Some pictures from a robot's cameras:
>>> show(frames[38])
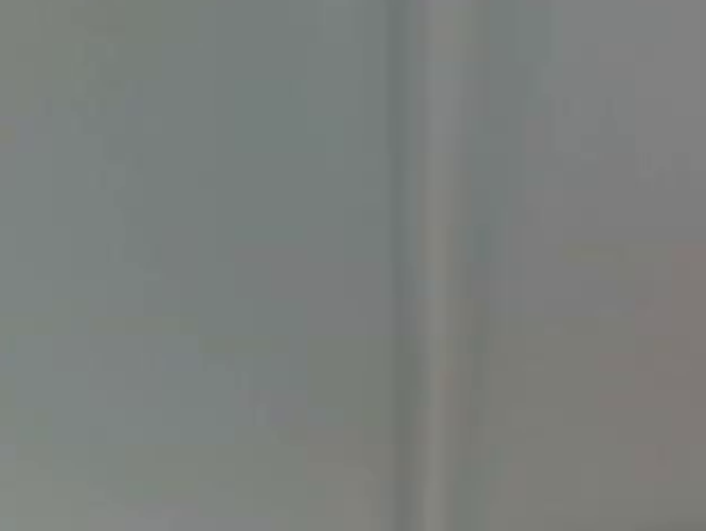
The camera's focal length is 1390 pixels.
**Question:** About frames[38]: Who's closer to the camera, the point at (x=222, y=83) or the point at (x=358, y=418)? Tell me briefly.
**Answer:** Closer: the point at (x=222, y=83)

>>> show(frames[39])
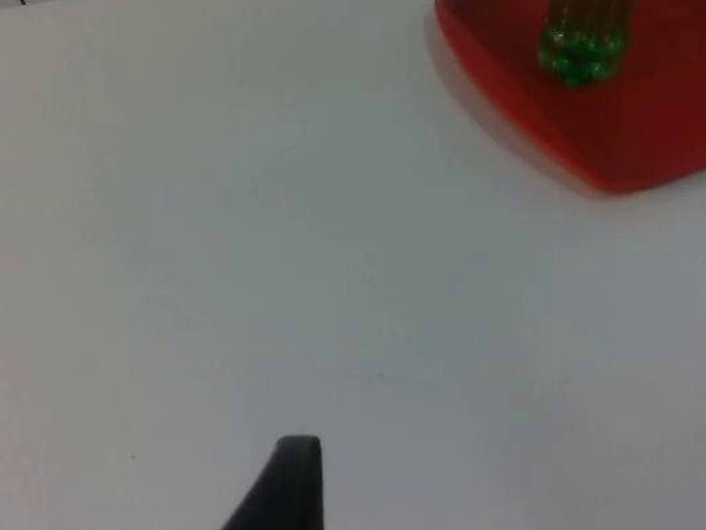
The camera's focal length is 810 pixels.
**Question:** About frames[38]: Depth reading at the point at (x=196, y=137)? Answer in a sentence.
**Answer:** It's roughly 0.417 meters from the lens.

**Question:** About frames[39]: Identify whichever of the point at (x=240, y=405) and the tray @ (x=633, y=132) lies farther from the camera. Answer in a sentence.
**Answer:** The more distant is the tray @ (x=633, y=132).

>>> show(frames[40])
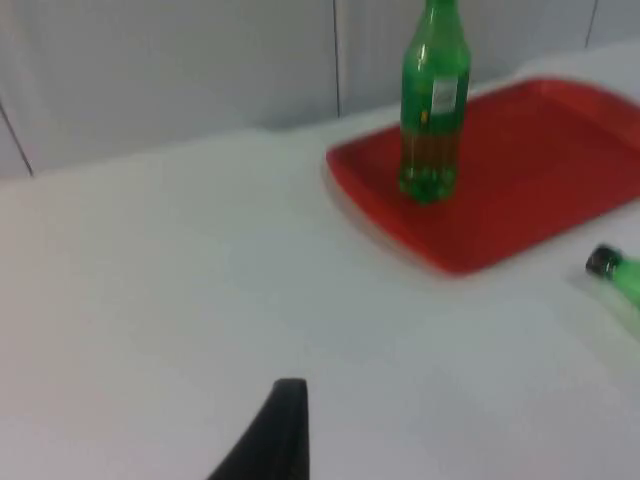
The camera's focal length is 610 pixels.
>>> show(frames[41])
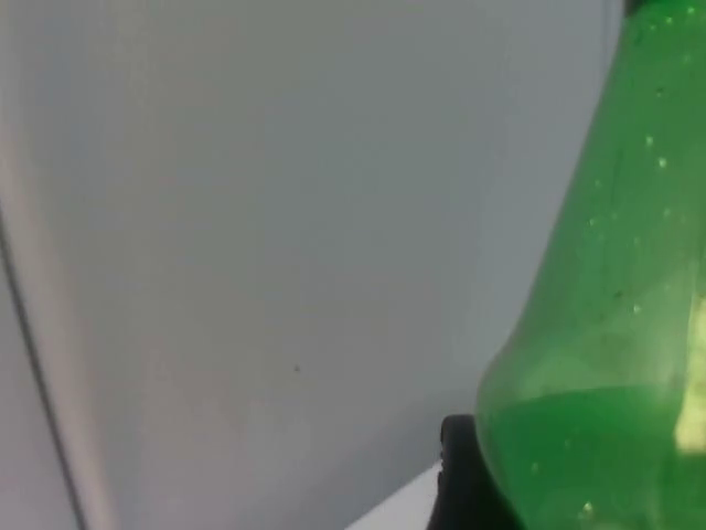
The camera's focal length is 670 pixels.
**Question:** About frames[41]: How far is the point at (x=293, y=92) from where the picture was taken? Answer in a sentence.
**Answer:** The camera is 0.286 meters from the point at (x=293, y=92).

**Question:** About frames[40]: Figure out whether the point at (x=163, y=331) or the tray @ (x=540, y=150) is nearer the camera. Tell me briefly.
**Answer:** Going with the point at (x=163, y=331).

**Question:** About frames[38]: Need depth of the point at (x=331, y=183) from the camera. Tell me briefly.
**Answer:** Approximately 0.450 meters.

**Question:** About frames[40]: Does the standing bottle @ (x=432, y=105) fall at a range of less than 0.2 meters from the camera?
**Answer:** No

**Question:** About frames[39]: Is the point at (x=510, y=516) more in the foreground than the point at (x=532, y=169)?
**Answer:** Yes

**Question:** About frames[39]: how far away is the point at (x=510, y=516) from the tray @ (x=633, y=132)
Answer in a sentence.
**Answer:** It comes to 0.308 meters.

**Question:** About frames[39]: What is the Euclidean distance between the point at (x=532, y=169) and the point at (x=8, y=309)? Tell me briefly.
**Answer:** Best guess: 0.351 meters.

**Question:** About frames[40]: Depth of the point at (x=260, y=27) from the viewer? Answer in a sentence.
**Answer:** It's about 0.720 meters away.

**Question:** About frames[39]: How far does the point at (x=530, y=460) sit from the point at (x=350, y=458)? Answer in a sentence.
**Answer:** They're about 0.093 meters apart.

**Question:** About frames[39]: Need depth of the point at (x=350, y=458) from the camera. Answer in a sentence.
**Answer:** It's 0.424 meters away.

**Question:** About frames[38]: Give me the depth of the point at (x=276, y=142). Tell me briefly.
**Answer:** Approximately 0.432 meters.

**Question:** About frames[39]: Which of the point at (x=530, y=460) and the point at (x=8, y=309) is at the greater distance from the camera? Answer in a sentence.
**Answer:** The point at (x=8, y=309) is the more distant one.

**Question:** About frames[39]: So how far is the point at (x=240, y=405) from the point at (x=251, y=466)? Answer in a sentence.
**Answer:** It's about 0.037 meters.

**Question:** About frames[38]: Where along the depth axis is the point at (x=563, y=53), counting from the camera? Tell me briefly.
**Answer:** About 0.466 meters from the camera.

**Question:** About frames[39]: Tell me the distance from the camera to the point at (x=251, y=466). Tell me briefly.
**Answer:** 0.422 meters, roughly.

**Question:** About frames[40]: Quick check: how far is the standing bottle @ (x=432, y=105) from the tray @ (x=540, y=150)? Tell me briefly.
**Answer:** 0.221 meters or so.

